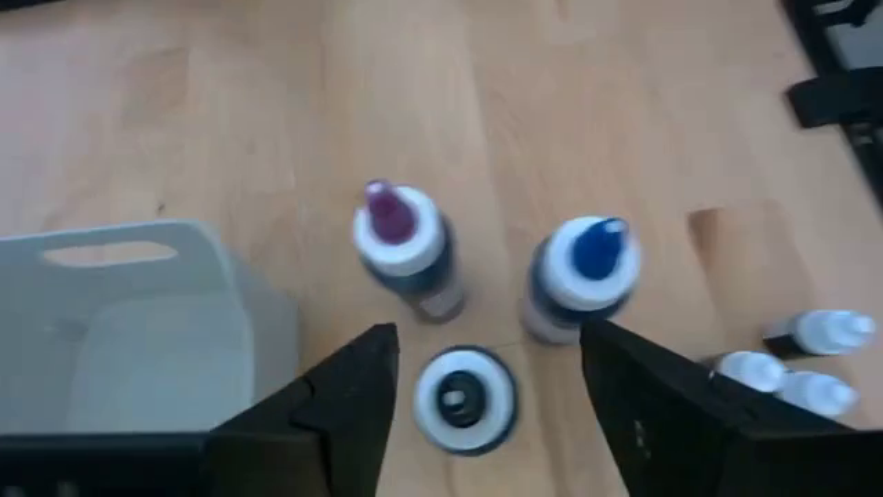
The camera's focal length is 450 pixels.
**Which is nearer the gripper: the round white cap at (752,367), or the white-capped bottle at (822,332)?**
The round white cap.

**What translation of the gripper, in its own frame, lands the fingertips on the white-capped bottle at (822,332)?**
Right by 13.7 cm, down by 3.2 cm, forward by 5.5 cm.

